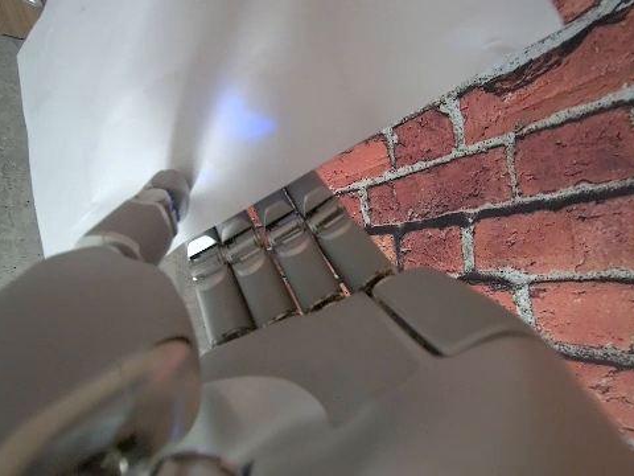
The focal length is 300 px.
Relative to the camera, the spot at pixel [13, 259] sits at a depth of 0.56m.
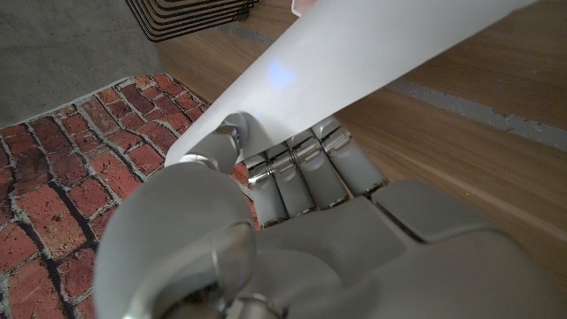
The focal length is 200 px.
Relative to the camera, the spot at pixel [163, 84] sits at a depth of 0.85m.
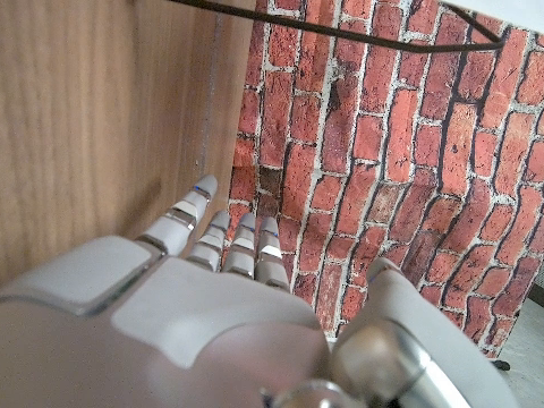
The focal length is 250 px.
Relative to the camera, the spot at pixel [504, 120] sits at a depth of 0.56m.
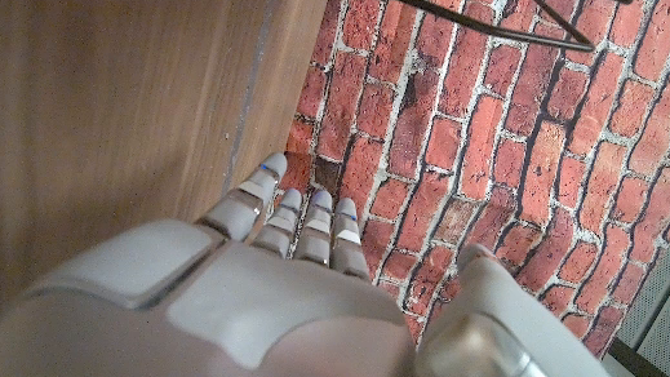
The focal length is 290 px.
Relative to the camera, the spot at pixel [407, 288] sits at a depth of 0.65m.
